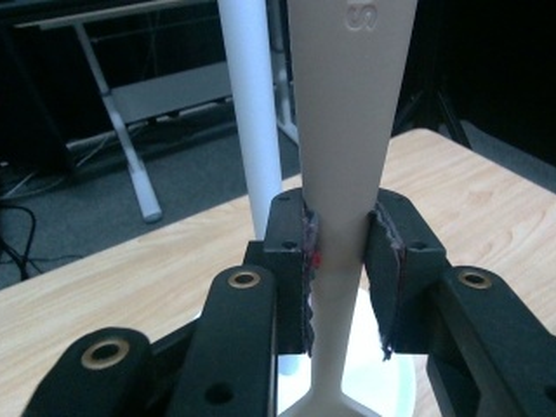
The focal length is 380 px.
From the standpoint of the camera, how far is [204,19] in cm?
163.9

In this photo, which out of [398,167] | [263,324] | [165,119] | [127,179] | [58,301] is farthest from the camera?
[165,119]

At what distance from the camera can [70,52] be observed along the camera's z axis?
1718 millimetres

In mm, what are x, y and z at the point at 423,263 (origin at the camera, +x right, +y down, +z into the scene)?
(29, 11, 73)

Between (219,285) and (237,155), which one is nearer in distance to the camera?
(219,285)

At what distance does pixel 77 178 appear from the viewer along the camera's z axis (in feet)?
5.857

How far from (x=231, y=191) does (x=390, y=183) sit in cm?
111.6

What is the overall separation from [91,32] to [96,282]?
1357 mm

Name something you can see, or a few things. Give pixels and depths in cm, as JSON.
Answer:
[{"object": "pale handle", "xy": [343, 174], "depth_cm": 8.0}]

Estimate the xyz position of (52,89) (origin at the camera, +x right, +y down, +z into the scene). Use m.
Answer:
(-1.016, -0.540, 1.768)

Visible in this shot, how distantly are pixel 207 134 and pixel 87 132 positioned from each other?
1.924 ft

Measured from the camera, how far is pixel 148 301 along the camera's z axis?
405mm

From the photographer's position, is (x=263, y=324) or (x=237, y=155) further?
(x=237, y=155)

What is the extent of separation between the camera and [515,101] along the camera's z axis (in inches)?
52.59

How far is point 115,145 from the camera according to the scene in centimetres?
199.7

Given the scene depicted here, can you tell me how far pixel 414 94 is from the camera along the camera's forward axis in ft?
4.979

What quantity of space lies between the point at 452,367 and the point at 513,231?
42.2 centimetres

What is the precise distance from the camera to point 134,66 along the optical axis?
5.225 ft
